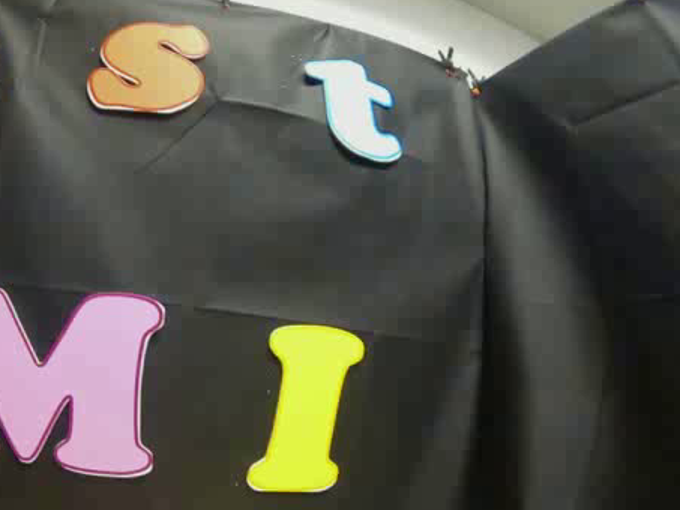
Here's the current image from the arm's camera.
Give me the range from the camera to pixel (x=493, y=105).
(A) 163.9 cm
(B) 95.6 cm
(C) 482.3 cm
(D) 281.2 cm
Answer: B
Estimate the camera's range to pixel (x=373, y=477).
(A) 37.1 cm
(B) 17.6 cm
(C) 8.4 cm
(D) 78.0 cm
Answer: D
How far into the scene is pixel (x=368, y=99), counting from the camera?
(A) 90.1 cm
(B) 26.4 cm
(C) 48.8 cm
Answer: A
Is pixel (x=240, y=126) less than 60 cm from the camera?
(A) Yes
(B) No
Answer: B
